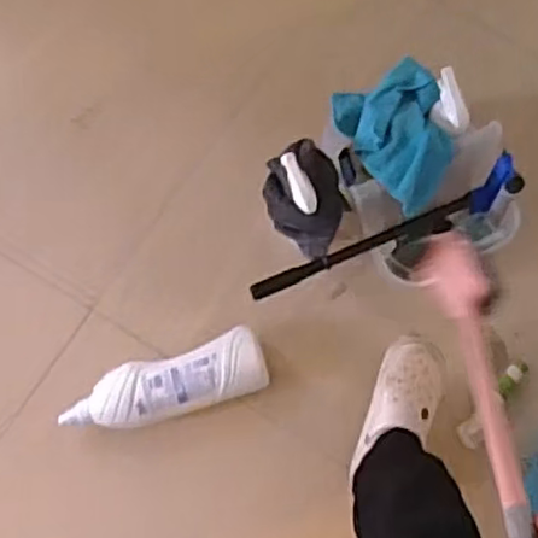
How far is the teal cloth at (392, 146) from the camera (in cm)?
121.0
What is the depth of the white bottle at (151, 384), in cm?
120.2
